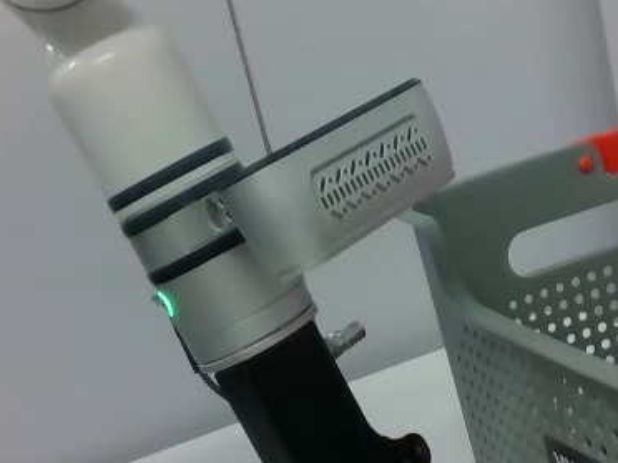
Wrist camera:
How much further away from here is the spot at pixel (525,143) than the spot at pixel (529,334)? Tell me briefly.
The spot at pixel (525,143) is 0.494 meters farther back.

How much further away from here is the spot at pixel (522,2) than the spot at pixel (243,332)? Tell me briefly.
The spot at pixel (522,2) is 0.452 meters farther back.

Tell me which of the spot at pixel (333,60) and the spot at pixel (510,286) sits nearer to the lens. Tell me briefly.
The spot at pixel (510,286) is closer.

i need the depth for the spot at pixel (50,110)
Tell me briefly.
I'd estimate 0.779 meters.

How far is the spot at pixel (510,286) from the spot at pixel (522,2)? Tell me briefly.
About 0.378 meters apart.

